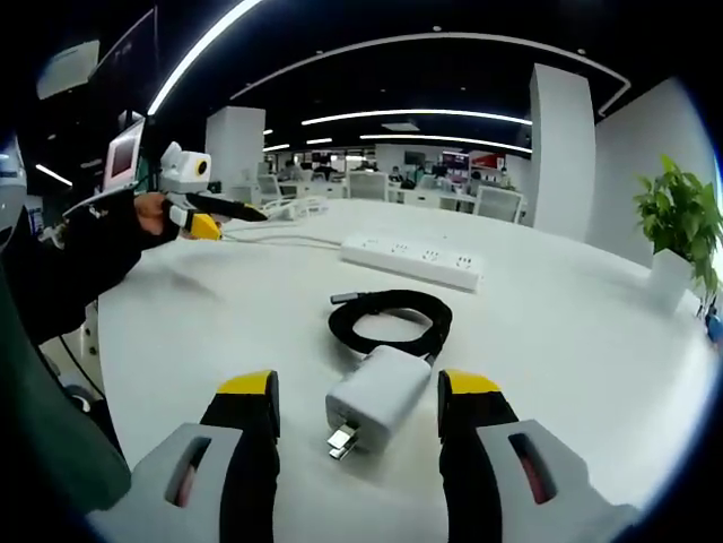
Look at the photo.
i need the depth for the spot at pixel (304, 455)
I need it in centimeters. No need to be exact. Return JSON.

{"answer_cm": 9}

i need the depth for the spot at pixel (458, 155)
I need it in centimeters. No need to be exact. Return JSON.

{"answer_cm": 462}

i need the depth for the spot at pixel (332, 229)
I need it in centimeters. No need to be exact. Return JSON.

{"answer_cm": 58}

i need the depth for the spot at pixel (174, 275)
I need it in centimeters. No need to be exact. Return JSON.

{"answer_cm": 29}

